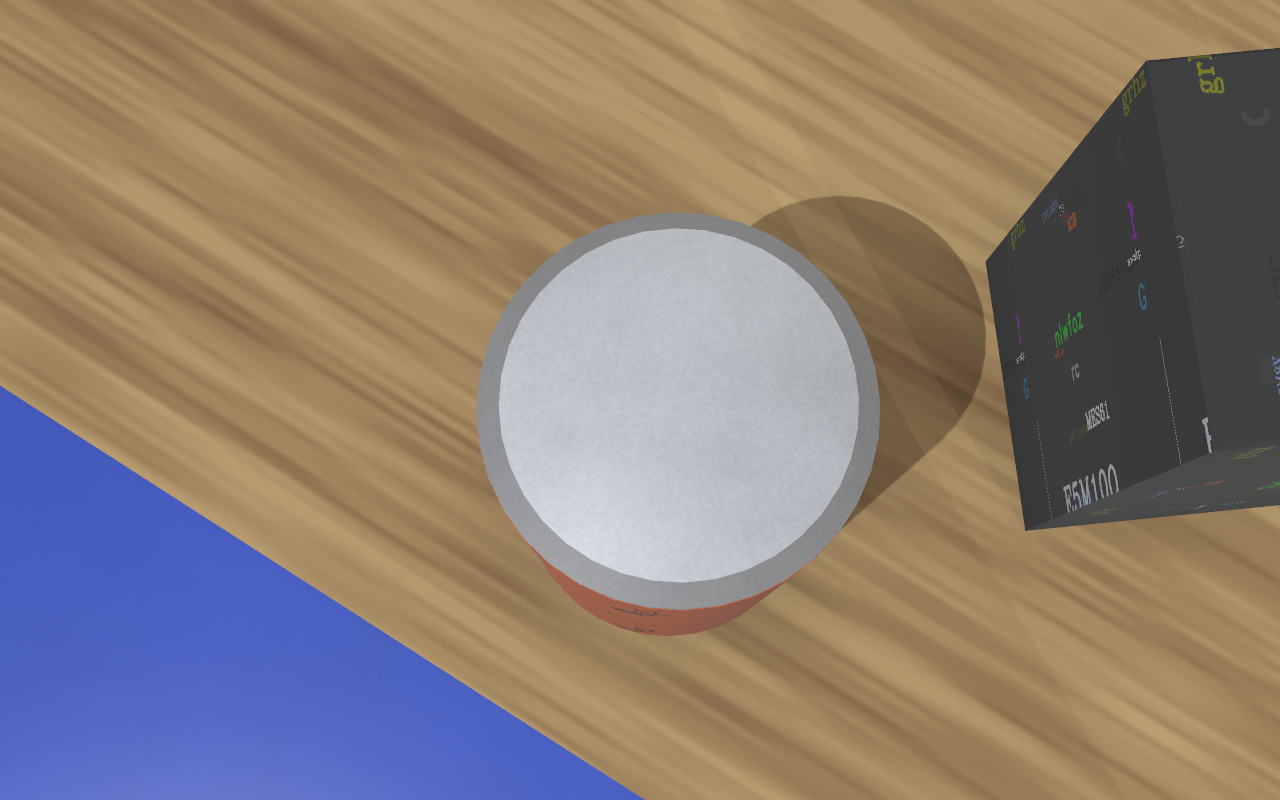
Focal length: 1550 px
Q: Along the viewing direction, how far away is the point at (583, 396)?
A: 249 millimeters
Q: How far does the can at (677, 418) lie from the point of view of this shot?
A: 248 millimeters
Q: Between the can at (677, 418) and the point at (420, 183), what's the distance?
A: 158 millimeters
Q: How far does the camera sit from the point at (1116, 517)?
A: 355 millimeters
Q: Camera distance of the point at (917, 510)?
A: 368 millimeters
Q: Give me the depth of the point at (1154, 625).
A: 363 millimeters
